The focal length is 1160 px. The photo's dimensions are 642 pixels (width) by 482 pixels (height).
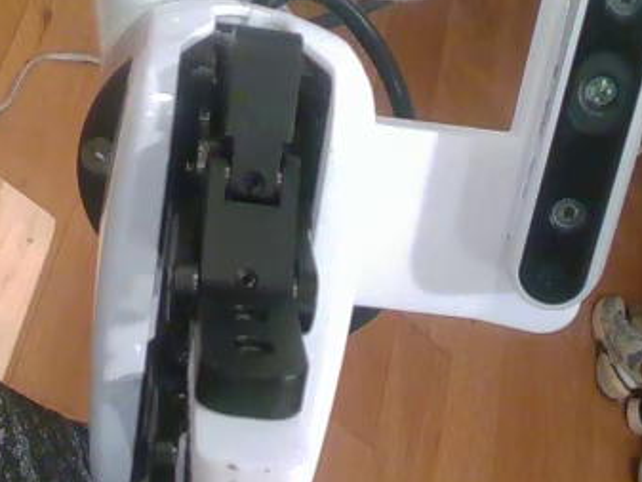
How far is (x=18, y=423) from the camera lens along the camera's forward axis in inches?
22.06

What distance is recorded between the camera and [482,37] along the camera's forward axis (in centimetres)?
286.1

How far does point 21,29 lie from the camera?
182.2 centimetres

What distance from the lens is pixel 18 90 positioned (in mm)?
1774

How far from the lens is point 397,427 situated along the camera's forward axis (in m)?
2.22

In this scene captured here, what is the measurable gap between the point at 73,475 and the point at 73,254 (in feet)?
3.96

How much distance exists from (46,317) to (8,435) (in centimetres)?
116.2

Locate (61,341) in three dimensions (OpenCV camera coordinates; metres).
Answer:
(-0.384, 0.149, 1.701)

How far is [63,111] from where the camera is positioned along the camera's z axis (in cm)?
183.6

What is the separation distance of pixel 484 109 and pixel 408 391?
815 mm

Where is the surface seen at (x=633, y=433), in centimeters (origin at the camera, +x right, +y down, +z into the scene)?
(80.2, 49.6, 300.9)

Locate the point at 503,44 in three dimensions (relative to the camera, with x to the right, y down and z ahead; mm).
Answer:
(449, -482, 2934)

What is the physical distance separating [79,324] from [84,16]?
53.7 centimetres

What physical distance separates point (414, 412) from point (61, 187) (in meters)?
0.87

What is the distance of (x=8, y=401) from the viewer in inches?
22.05

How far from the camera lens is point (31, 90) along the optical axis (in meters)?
1.79

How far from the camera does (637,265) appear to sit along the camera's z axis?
3.10 m
